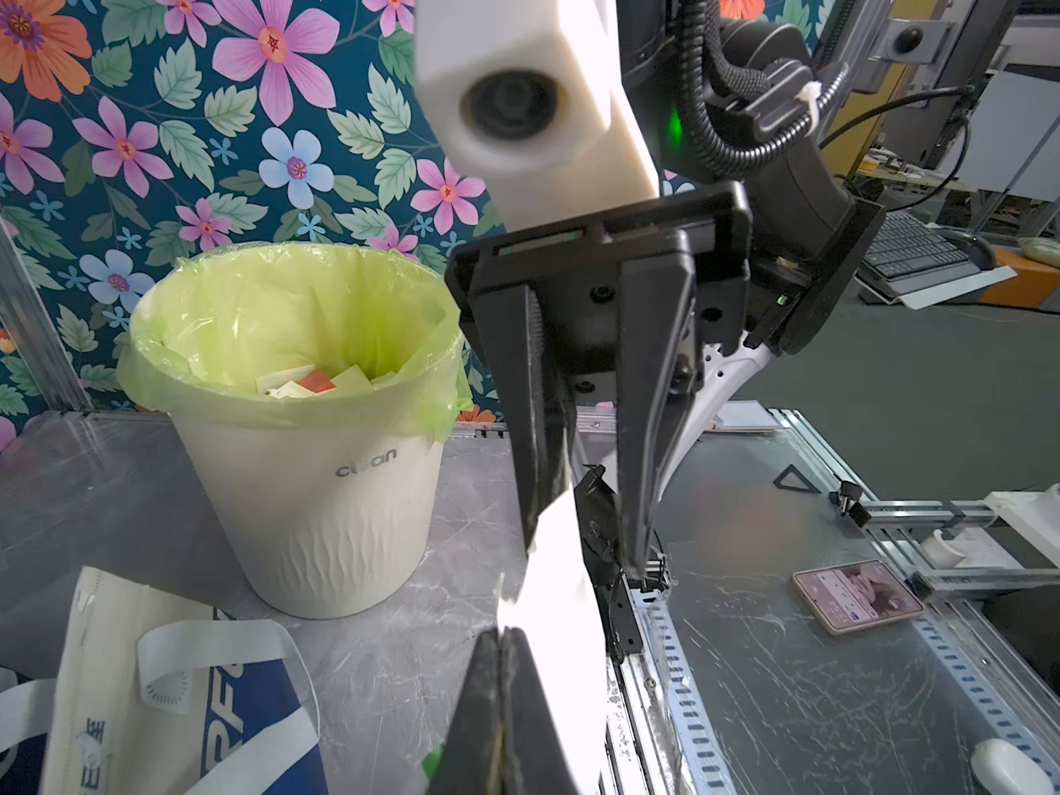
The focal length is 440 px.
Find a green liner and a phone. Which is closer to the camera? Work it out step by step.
Green liner: pixel (307, 310), depth ≈ 50.8 cm
Phone: pixel (859, 595), depth ≈ 60.8 cm
Comparison: 50.8 < 60.8
Answer: green liner
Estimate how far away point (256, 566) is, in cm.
43.7
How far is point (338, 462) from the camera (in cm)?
33.8
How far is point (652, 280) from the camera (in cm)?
13.2
